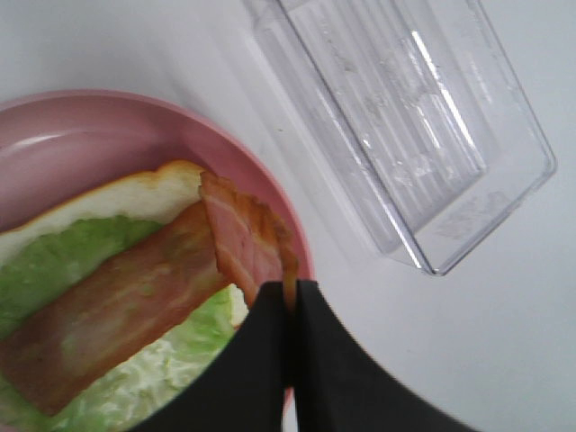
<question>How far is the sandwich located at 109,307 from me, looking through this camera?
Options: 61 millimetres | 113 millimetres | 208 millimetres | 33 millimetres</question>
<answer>208 millimetres</answer>
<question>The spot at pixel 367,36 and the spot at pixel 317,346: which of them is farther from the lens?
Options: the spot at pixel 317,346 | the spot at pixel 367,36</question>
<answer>the spot at pixel 367,36</answer>
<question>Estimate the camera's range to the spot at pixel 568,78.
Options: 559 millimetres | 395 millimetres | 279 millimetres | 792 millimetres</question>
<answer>395 millimetres</answer>
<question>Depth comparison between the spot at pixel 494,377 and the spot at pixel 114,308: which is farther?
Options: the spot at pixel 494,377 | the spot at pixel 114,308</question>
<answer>the spot at pixel 494,377</answer>
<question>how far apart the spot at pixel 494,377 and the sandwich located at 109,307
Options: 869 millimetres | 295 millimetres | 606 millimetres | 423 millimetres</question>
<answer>295 millimetres</answer>
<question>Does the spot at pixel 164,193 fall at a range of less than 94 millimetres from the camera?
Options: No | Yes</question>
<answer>No</answer>
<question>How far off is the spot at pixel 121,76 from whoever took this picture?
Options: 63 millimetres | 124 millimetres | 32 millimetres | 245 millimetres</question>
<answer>245 millimetres</answer>
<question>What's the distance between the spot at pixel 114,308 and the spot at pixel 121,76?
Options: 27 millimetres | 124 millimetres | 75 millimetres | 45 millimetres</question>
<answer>124 millimetres</answer>
